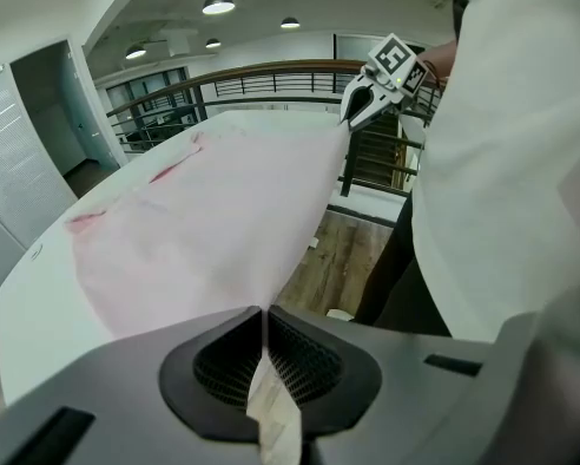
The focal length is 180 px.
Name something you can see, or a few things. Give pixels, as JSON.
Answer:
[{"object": "cloth", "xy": [203, 220]}]

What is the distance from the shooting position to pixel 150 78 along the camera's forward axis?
10.175ft

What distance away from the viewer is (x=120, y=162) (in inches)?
71.24

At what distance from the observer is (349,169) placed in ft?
3.527

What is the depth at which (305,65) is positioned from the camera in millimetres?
817

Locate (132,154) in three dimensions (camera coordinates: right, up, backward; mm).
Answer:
(-2444, 1238, -1971)

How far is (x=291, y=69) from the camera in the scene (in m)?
0.853

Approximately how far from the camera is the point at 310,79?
447.8cm

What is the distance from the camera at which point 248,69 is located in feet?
2.830

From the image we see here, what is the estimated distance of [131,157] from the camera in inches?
77.96

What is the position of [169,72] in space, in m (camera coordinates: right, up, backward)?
(-3.541, 4.979, -3.440)
